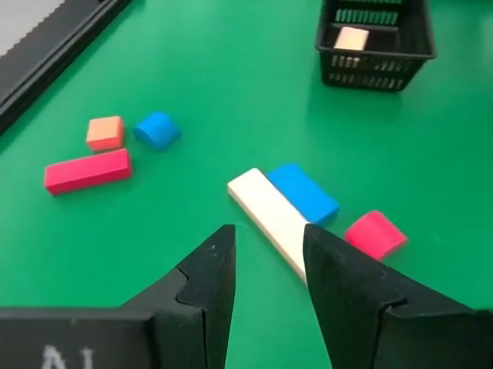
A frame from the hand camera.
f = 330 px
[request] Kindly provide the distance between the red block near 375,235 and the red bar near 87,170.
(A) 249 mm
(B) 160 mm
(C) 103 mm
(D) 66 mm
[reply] A
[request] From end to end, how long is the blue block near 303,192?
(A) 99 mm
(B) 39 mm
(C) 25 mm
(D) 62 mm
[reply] D
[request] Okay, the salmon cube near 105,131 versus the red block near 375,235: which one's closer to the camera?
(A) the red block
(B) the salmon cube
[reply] A
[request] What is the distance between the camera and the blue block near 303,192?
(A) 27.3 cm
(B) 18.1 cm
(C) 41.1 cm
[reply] A
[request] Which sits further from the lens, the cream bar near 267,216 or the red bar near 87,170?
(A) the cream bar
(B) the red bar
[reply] B
